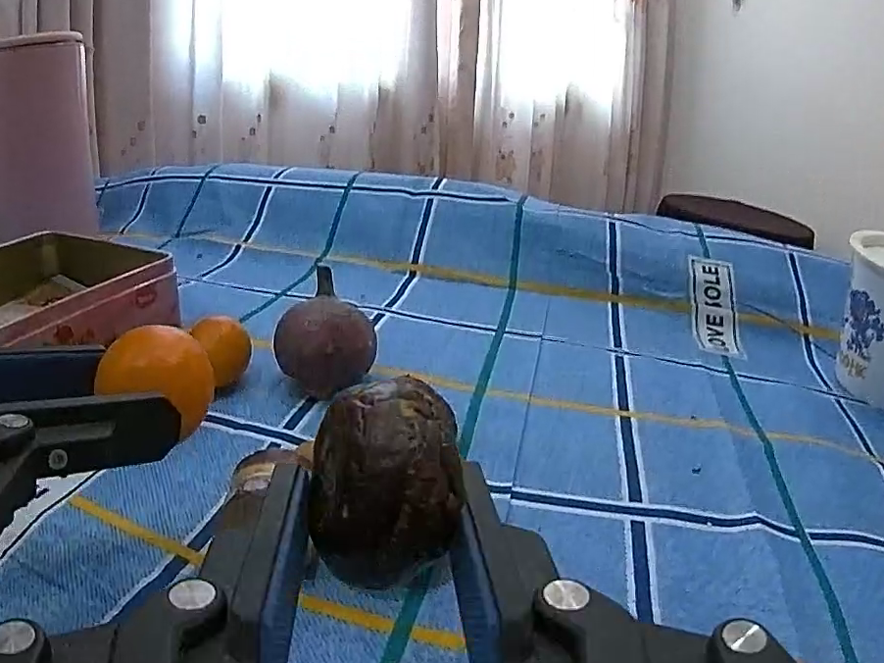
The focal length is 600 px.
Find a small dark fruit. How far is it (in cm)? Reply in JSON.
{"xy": [383, 509], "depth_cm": 9.7}
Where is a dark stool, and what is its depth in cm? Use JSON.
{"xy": [737, 213], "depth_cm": 185.7}
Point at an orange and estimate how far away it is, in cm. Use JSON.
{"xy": [149, 359], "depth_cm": 16.1}
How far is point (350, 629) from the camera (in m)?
0.17
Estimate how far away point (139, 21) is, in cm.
102.1
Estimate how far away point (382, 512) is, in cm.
9.7
